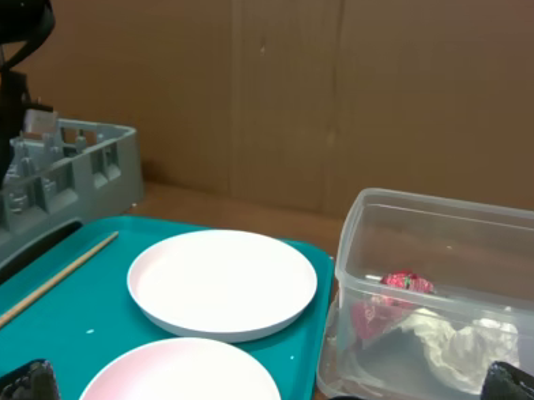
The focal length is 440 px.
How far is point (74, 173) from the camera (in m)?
0.516
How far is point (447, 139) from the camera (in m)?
0.549
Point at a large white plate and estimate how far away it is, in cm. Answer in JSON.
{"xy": [221, 283], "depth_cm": 45.2}
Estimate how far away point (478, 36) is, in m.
0.494
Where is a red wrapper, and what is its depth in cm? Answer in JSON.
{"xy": [375, 314], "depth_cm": 30.4}
